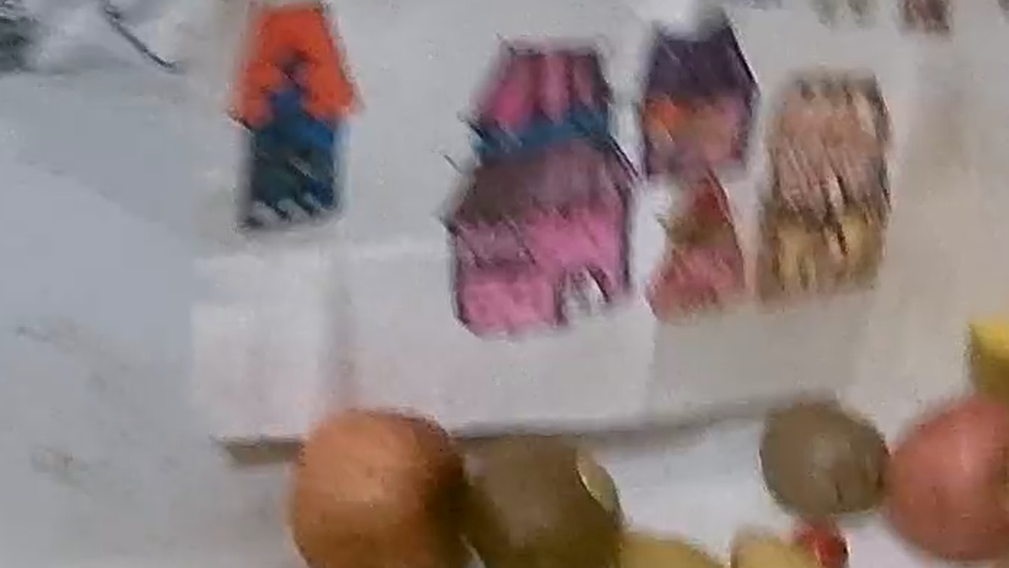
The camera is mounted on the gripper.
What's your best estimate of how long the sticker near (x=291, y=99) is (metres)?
That's around 0.08 metres.
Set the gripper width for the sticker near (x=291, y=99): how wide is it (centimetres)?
Somewhere near 4 centimetres.
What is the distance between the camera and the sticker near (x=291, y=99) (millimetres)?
Around 362 millimetres.
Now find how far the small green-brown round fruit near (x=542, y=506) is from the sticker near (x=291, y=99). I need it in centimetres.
Around 17 centimetres, point to point.
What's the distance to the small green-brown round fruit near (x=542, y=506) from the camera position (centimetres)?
Looks like 37 centimetres.
